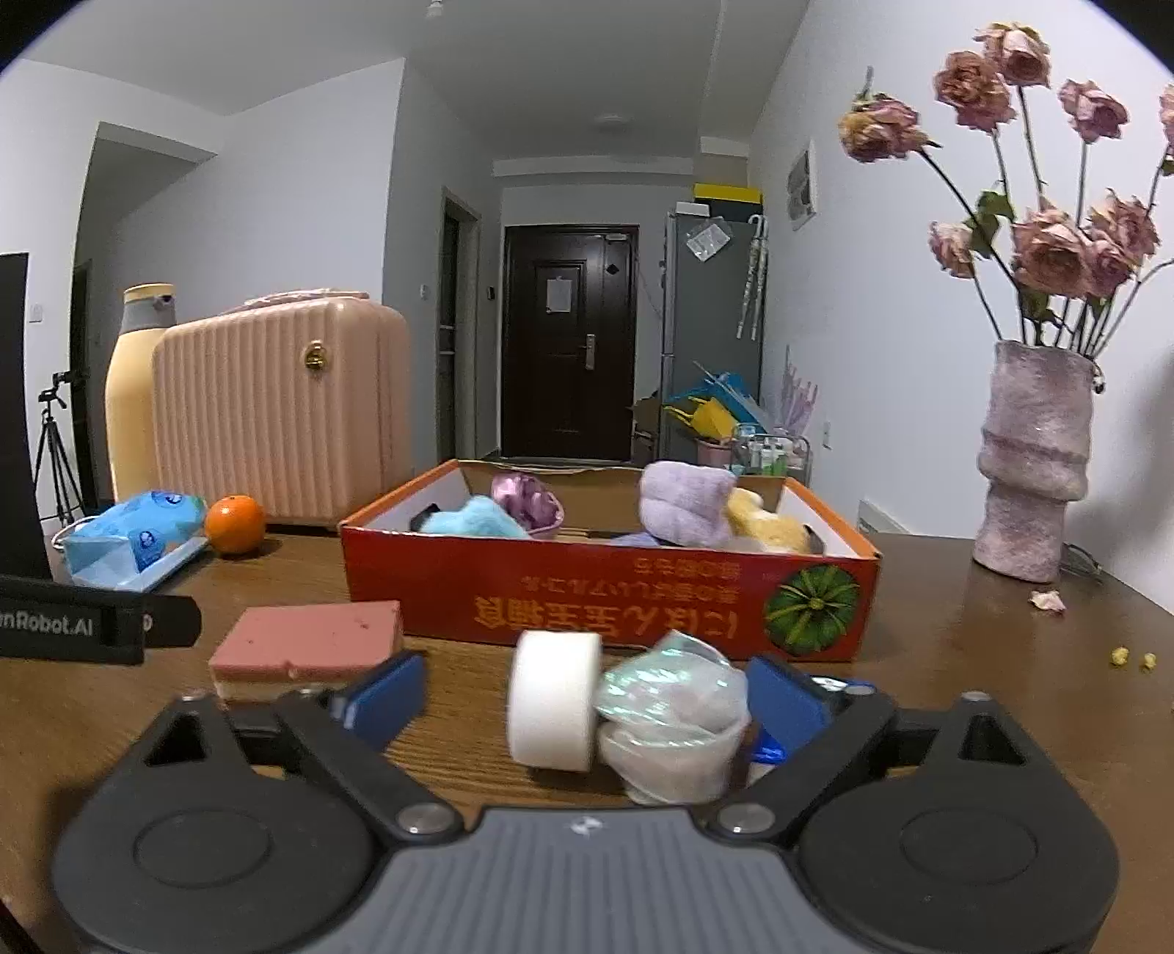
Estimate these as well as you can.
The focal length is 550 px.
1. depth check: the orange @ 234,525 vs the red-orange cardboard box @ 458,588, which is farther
The orange lies farther out.
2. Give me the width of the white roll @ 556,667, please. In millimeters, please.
34 mm or so.
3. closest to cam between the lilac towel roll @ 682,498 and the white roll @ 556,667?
The white roll is closer to the camera.
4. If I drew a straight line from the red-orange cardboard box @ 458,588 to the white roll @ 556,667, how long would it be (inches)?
I get 5 in.
